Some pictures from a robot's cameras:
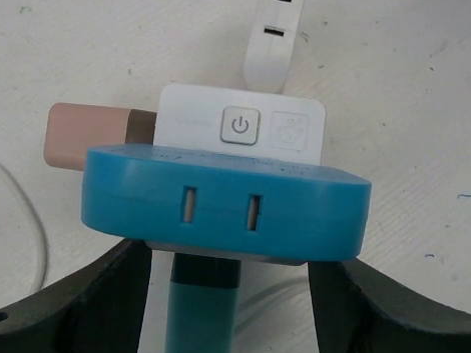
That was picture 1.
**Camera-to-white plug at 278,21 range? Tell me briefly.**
Approximately 5.3 inches.

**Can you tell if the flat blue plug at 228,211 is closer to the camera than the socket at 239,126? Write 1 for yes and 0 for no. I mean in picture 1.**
1

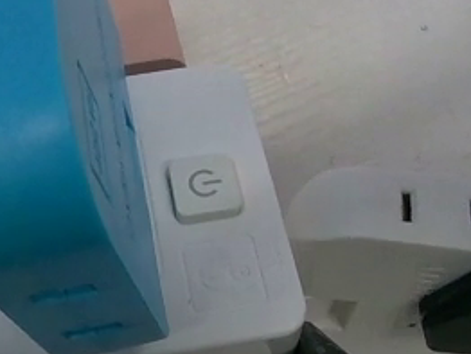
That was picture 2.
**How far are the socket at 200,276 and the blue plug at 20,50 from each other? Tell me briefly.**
Just about 2.1 inches.

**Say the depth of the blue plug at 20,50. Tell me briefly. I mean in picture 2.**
Close to 3.0 inches.

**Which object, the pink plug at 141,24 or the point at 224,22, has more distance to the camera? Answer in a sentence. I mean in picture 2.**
I'd go with the point at 224,22.

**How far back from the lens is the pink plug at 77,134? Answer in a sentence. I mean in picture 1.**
The depth is 5.8 inches.

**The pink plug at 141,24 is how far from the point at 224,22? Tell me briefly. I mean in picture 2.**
2.5 inches

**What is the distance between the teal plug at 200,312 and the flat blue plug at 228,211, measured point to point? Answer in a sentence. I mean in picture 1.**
It comes to 2.6 inches.

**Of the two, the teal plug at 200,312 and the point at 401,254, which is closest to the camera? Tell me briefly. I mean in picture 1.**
The teal plug at 200,312, I think.

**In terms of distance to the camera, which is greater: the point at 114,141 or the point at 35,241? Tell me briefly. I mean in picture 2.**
The point at 114,141, I'd say.

